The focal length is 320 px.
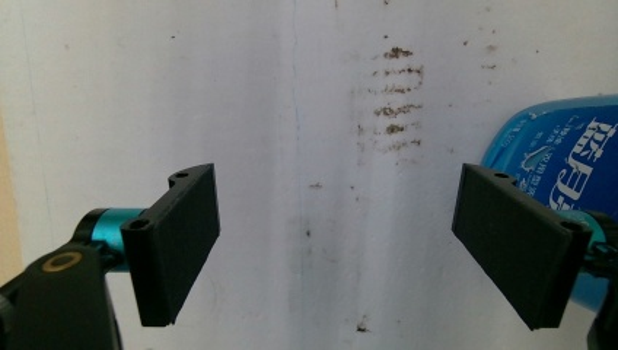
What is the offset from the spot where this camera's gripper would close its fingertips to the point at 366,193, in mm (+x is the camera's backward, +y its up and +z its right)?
(-89, -4, 27)

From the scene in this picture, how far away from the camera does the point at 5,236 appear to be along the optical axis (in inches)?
8.98

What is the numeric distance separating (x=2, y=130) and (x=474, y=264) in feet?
1.08

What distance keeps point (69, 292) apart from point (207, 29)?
18.1 centimetres

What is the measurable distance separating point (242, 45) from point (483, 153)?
16.3cm

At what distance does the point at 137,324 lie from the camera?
228 millimetres

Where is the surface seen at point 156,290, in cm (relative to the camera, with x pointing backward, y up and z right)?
(-7.2, -2.7, -3.5)

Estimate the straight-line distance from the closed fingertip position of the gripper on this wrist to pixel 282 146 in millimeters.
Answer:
97

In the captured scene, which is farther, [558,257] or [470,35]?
[470,35]

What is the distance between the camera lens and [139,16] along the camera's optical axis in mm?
199

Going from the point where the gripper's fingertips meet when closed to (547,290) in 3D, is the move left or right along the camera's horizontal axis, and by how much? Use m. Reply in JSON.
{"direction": "right", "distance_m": 0.044}

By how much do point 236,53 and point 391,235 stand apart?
0.15 m

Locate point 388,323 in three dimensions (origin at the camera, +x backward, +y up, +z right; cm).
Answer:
(-21.2, -9.9, 5.3)

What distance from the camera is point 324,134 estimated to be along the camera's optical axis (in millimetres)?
200

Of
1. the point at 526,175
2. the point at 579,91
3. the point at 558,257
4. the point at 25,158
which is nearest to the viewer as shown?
the point at 558,257

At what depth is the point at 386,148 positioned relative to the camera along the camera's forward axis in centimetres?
19.8

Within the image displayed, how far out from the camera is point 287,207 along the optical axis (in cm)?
20.7

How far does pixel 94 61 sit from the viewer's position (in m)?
0.20

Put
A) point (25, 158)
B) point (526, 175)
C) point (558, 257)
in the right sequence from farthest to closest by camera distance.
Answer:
point (25, 158), point (526, 175), point (558, 257)

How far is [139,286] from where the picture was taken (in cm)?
7.2

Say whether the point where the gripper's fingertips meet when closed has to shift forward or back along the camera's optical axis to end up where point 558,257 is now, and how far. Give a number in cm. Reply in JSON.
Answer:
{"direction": "back", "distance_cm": 4.6}

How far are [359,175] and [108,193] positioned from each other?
6.72 inches

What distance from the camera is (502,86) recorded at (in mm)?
188

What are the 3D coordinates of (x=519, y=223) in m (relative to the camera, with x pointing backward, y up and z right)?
(-0.079, -0.012, 0.053)

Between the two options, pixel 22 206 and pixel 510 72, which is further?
pixel 22 206

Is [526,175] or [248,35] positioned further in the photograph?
[248,35]

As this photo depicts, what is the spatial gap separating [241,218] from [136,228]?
0.462ft
